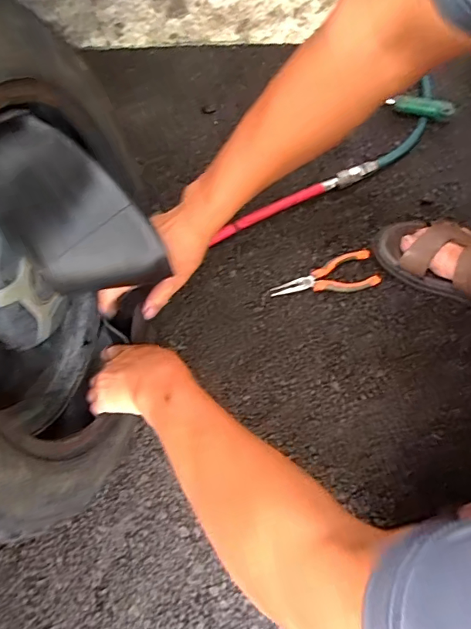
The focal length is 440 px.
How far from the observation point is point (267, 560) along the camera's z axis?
8.79 inches

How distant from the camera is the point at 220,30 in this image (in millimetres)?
832

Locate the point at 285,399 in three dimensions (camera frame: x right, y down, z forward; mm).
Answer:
(68, 117, 604)

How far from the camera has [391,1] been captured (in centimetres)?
30.4

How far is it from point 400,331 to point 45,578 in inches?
22.24

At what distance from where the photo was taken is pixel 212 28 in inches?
32.79

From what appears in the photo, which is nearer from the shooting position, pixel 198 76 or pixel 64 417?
pixel 64 417

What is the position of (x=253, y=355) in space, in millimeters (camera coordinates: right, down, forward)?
(26, 59, 628)

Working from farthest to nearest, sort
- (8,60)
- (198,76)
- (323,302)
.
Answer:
(198,76) > (323,302) > (8,60)

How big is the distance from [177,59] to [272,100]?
54.7cm

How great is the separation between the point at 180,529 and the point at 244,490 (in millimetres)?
336

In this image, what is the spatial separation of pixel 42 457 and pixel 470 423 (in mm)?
517

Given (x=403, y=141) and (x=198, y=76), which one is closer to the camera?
(x=403, y=141)

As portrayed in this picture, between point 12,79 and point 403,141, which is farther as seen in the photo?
point 403,141

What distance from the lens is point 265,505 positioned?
256mm

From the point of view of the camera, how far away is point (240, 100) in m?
0.774

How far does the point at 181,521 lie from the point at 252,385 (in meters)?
0.196

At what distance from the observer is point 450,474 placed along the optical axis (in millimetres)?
558

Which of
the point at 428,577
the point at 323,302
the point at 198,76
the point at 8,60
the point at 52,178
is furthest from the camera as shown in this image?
the point at 198,76

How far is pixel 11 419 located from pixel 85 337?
14.5cm

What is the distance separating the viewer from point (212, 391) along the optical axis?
61.4 centimetres

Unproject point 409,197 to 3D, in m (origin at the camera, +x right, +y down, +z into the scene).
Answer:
(0.277, -0.186, 0.701)

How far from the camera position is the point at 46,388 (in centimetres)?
49.9
